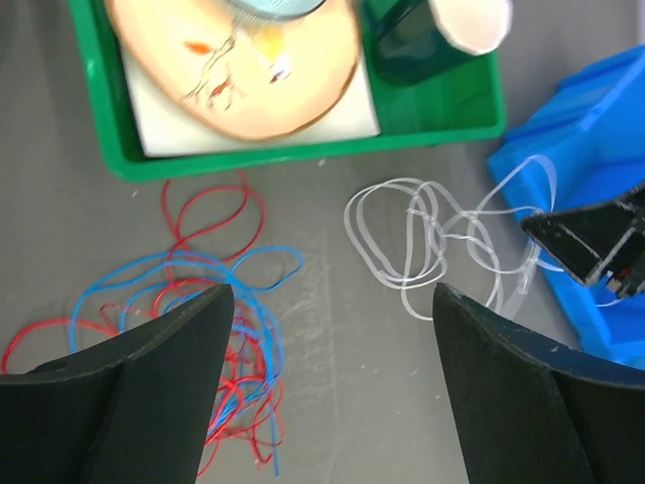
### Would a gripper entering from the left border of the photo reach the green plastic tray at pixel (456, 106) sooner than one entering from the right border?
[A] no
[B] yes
A

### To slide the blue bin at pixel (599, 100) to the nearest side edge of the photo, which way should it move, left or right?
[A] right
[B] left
A

